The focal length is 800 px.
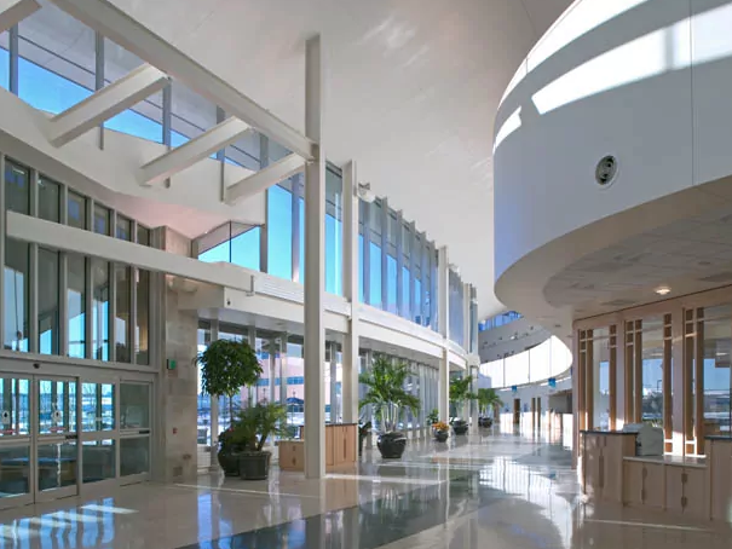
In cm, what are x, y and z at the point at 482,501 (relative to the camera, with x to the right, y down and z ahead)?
(172, 335, 1183)

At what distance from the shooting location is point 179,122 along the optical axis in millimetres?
16417

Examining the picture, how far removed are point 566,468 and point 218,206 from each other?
9.30 m

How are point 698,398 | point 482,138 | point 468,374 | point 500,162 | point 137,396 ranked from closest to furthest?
point 500,162 < point 698,398 < point 137,396 < point 482,138 < point 468,374

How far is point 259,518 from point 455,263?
25836 millimetres

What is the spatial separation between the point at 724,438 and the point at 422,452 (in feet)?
43.2

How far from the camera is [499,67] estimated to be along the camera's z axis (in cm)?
1684

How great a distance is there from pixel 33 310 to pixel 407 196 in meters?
15.6

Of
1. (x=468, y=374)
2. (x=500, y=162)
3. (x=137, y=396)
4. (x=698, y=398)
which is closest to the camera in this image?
(x=500, y=162)

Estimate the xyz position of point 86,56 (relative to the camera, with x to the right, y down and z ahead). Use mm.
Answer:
(-4695, -3670, 13563)

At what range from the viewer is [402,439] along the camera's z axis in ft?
66.2

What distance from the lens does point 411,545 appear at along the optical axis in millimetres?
8209

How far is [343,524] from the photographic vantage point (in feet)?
31.7

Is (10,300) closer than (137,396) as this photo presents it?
Yes

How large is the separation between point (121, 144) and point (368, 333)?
10.2 meters

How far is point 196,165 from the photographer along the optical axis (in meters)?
14.9

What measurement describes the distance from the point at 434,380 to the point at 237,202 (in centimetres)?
2301

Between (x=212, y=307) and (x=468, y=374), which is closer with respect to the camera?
(x=212, y=307)

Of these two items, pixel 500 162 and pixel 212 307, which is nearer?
pixel 500 162

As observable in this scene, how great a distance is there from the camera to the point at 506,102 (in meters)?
10.1

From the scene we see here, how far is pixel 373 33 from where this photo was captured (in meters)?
15.8

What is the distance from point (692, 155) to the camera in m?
6.16

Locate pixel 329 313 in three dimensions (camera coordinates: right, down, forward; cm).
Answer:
(-86, 93, 1908)
